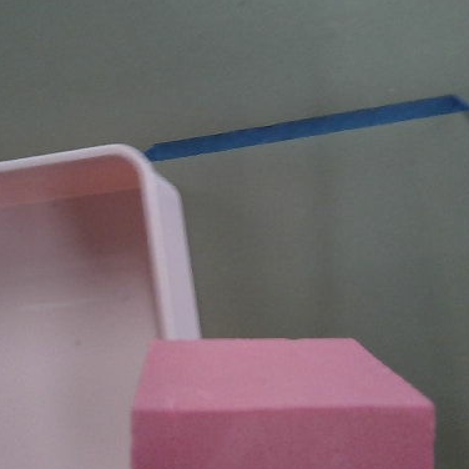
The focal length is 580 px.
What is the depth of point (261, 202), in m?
0.33
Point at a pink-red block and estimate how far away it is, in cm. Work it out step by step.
Location: (248, 427)
Opposite edges: (132, 427), (434, 427)
Apparent size = 434 - 132 = 302 px
Actual size ≈ 4.8 cm
Depth = focal length · actual size / apparent size = 580 · 4.8 / 302 = 9.2 cm
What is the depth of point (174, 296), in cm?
24.0
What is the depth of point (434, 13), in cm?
31.3
